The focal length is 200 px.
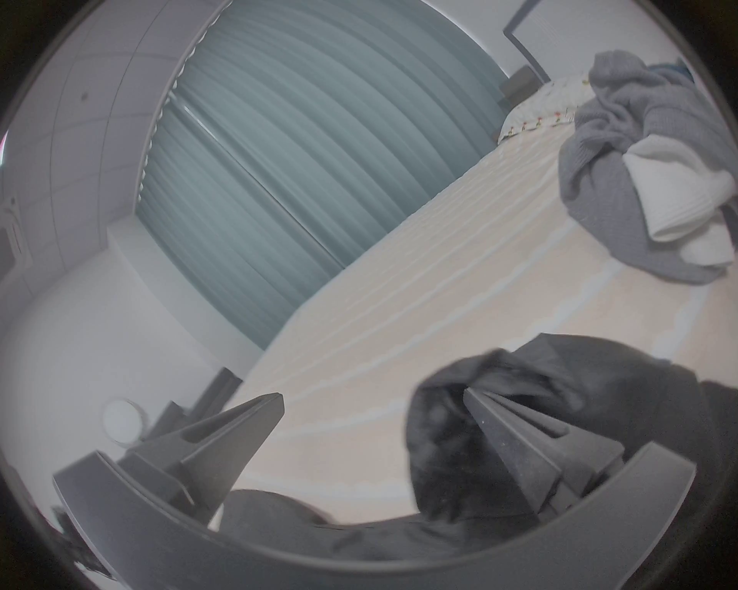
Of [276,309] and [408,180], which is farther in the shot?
[276,309]

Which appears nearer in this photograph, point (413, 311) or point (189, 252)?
point (413, 311)

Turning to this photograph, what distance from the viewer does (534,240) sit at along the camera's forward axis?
188mm

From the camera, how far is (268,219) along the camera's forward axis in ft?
4.505

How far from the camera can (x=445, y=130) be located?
0.939 metres

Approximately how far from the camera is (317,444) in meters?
0.199

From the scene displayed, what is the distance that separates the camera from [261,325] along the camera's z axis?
1999mm

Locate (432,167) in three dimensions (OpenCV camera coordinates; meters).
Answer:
(0.395, -0.781, 1.062)

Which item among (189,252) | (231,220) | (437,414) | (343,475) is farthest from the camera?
(189,252)

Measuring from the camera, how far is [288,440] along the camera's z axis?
9.60 inches

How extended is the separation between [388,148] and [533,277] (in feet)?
4.068

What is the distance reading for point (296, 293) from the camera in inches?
66.75

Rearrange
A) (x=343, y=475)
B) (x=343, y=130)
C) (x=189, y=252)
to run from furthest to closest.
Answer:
(x=189, y=252) > (x=343, y=130) > (x=343, y=475)

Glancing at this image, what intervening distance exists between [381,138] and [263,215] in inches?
39.47

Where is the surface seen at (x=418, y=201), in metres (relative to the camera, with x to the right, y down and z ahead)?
(0.315, -0.593, 1.179)

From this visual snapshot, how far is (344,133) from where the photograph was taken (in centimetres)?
101.7

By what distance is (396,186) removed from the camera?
1151 mm

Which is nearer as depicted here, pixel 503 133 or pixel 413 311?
pixel 413 311

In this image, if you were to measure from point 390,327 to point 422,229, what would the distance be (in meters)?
0.411

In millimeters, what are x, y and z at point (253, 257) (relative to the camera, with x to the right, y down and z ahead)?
(-995, -326, 1568)

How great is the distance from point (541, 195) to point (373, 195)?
3.649 feet

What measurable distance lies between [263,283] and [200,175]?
3.678ft

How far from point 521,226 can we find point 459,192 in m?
0.455
